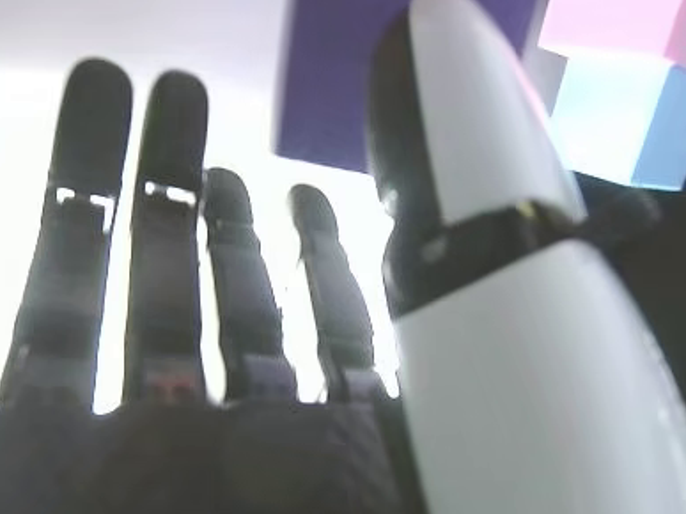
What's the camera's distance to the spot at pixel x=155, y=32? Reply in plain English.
Approximately 27 cm.
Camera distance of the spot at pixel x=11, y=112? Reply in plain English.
I'd say 25 cm.
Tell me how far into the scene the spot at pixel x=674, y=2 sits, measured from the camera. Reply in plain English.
Approximately 23 cm.
